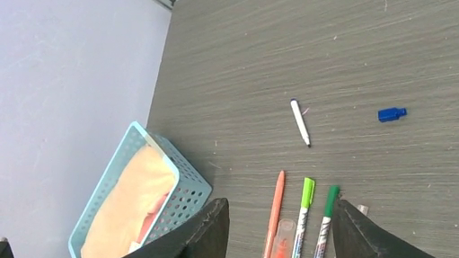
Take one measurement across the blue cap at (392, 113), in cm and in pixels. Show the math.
Actual span ≈ 3.4 cm
Endpoints: (378, 116), (406, 111)
Span in pixels = √((406 − 378)² + (116 − 111)²) = 28 px
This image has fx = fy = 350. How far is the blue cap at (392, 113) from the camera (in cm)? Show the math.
Distance from the camera = focal length × actual span ÷ span in pixels = 350 × 3.4 ÷ 28 = 42.5 cm
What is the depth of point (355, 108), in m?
0.48
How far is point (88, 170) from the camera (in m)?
0.75
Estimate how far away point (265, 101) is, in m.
0.58
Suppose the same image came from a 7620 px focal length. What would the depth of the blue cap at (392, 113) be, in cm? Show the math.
Distance from the camera = focal length × actual span ÷ span in pixels = 7620 × 3.4 ÷ 28 = 925.3 cm
